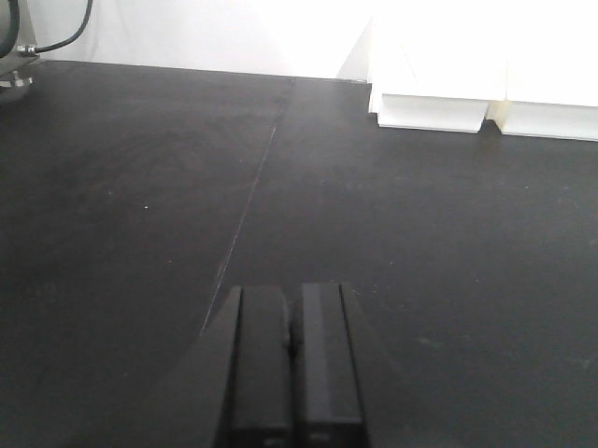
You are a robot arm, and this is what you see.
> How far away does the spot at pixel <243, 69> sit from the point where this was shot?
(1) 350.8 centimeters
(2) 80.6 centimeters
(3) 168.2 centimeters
(2) 80.6 centimeters
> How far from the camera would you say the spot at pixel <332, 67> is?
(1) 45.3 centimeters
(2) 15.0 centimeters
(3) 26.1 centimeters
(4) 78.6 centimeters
(4) 78.6 centimeters
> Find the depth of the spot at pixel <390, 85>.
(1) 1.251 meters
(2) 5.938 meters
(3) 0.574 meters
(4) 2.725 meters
(3) 0.574 meters
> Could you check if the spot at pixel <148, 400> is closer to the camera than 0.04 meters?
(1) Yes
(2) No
(2) No
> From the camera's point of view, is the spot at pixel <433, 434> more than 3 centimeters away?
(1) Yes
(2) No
(1) Yes
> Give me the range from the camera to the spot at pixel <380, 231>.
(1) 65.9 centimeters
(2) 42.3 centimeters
(2) 42.3 centimeters
